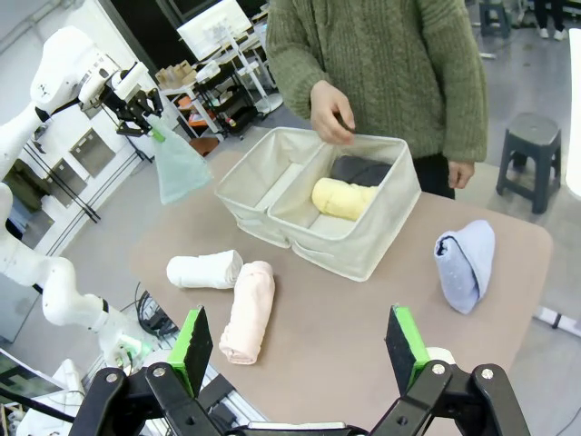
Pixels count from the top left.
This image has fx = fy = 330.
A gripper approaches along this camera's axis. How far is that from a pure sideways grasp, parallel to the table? 41 deg
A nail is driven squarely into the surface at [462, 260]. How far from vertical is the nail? 77 deg
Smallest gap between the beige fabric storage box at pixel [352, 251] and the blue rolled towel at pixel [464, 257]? 6 inches
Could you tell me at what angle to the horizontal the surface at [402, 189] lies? 89 deg
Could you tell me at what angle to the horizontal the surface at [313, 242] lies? 89 deg
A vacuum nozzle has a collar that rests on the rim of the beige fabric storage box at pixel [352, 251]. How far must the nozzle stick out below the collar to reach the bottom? 5 inches
